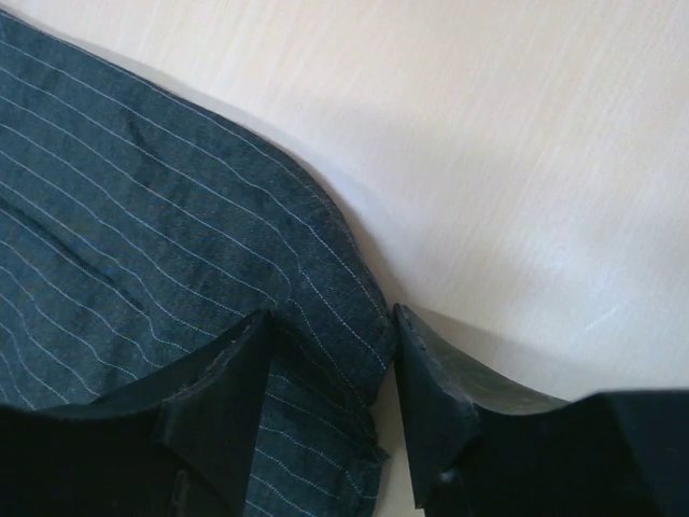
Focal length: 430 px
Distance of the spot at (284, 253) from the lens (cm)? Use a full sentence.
The camera is separated from the spot at (284, 253) by 14.9 cm.
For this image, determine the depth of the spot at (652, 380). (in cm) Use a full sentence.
The z-distance from the camera to the spot at (652, 380) is 12.9 cm.
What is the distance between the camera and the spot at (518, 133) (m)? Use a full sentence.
The spot at (518, 133) sits 0.139 m from the camera.
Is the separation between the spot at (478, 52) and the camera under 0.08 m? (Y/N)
N
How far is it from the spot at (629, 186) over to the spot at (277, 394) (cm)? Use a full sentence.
Between the spot at (629, 186) and the spot at (277, 394), the distance is 13.3 cm.
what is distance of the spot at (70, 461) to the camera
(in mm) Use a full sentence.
The distance from the camera to the spot at (70, 461) is 46 mm.
